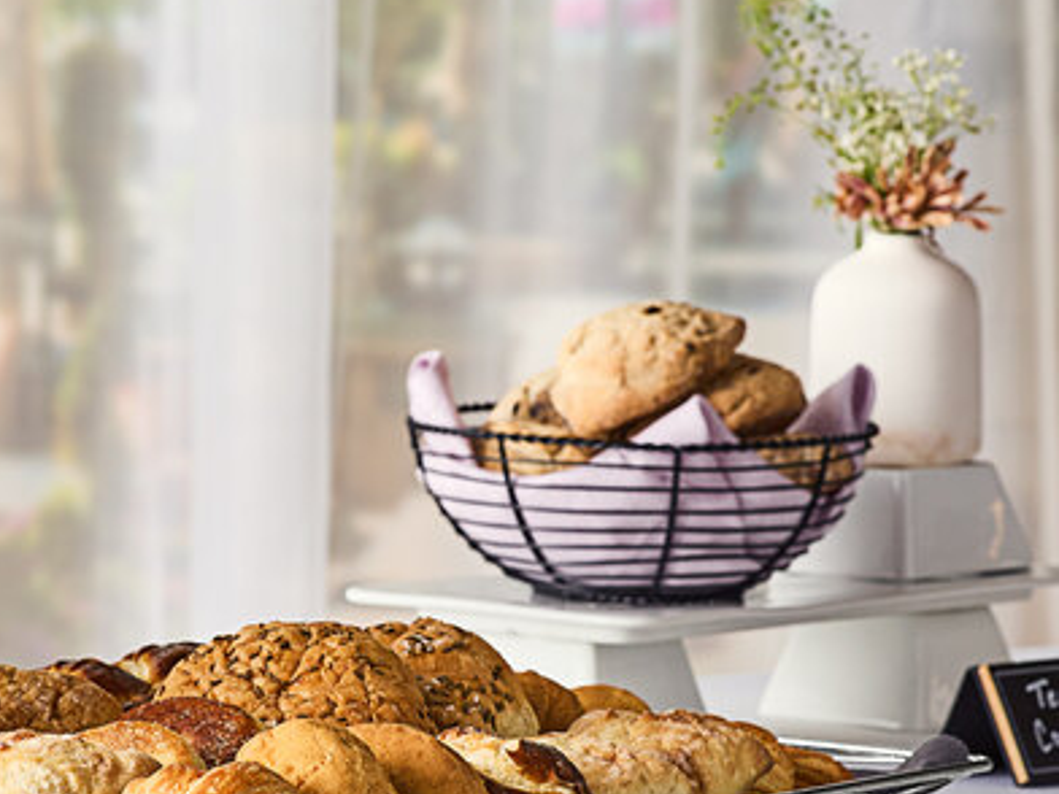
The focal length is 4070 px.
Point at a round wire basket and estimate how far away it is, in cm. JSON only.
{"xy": [636, 506], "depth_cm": 180.4}
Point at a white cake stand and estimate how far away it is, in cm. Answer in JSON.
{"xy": [817, 671], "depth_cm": 198.5}
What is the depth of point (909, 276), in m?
2.019
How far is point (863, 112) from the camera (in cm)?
204.4
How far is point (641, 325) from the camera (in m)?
1.842
